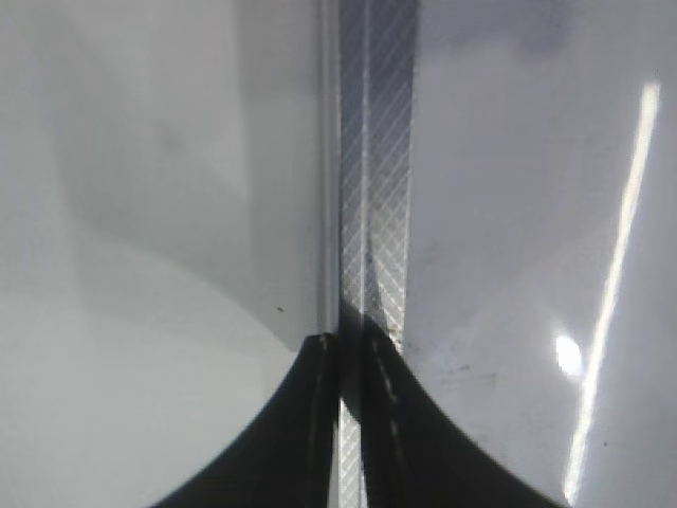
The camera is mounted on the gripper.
sideways offset of the silver frame rail located at (x=376, y=159) from fingertips: 0.6 centimeters right
fingers to the silver frame rail located at (x=376, y=159) forward along the approach axis: 1.5 centimeters
